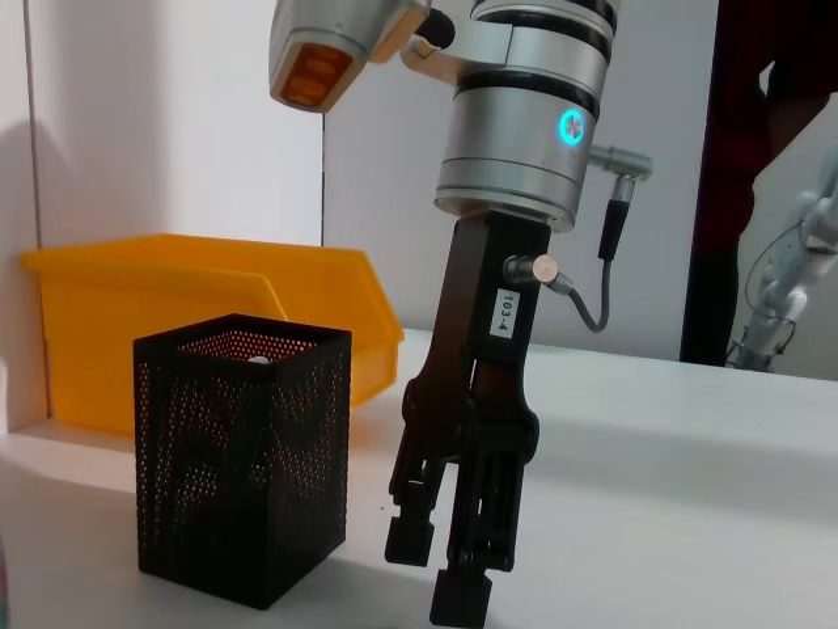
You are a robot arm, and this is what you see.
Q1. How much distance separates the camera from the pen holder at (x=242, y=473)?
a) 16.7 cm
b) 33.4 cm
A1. b)

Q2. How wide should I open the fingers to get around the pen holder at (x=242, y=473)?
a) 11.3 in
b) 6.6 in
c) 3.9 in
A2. c)

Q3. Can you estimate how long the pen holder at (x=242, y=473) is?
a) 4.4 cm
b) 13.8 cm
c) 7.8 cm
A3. b)

